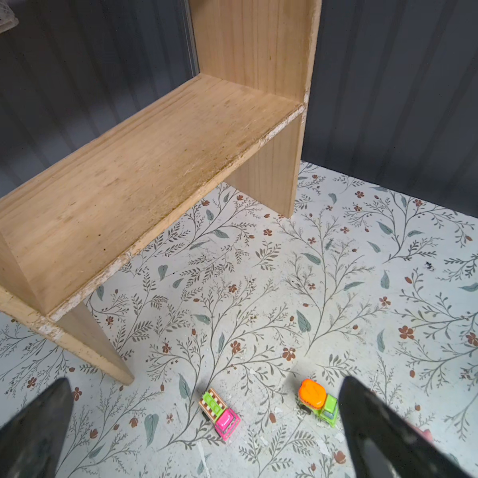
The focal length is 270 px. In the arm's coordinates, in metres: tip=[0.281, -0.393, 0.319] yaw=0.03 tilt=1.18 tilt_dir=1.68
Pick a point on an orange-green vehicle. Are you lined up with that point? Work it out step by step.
Orange-green vehicle: pixel (320, 402)
Spot straight below the gripper: (246, 457)
Gap right in the picture ≈ 0.092 m
Gap up in the picture ≈ 0.044 m
Picture right, in the arm's axes = (cos(yaw), sin(yaw)) = (cos(0.03), sin(0.03)) = (1.000, 0.030)
Picture up, in the arm's axes = (-sin(yaw), cos(yaw)) = (-0.030, 1.000)
Move = gap right · picture right + gap up · picture up = 0.092 · (1.000, 0.030) + 0.044 · (-0.030, 1.000) = (0.091, 0.047) m
New position = tip + move = (0.281, -0.393) + (0.091, 0.047) = (0.372, -0.346) m
Distance to move = √(0.091² + 0.047²) = 0.102 m
Lined up (within 0.02 m)? 0.102 ≥ 0.02, so no
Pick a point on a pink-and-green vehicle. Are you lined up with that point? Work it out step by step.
Pink-and-green vehicle: pixel (224, 417)
Spot straight below the gripper: (246, 457)
Gap right in the picture ≈ -0.022 m
Gap up in the picture ≈ 0.035 m
Picture right, in the arm's axes = (cos(yaw), sin(yaw)) = (cos(0.03), sin(0.03)) = (1.000, 0.030)
Picture up, in the arm's axes = (-sin(yaw), cos(yaw)) = (-0.030, 1.000)
Move = gap right · picture right + gap up · picture up = -0.022 · (1.000, 0.030) + 0.035 · (-0.030, 1.000) = (-0.023, 0.034) m
New position = tip + move = (0.281, -0.393) + (-0.023, 0.034) = (0.258, -0.359) m
Distance to move = √((-0.023)² + 0.034²) = 0.041 m
Lined up (within 0.02 m)? 0.041 ≥ 0.02, so no
